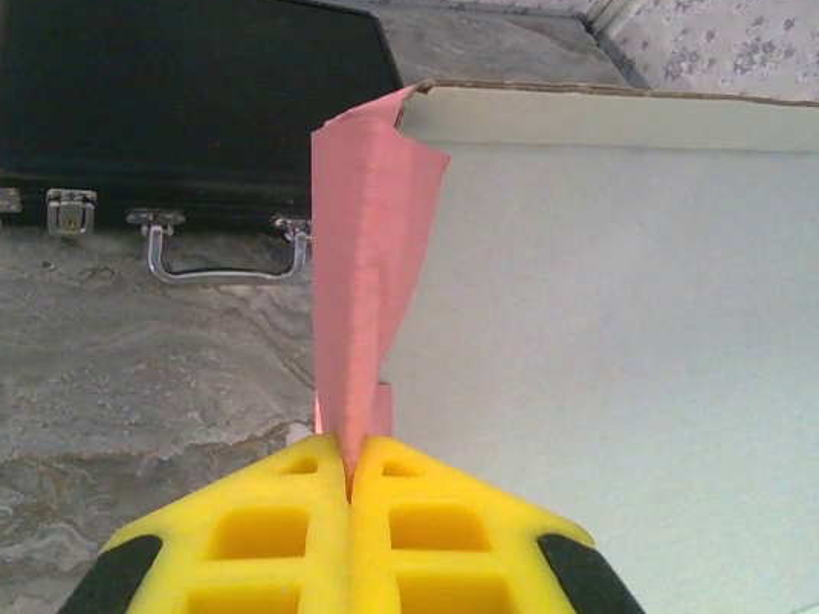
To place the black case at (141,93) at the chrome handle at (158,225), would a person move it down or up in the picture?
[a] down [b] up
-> a
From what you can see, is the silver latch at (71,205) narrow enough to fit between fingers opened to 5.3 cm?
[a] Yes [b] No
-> a
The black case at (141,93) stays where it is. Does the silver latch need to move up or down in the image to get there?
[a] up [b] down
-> a
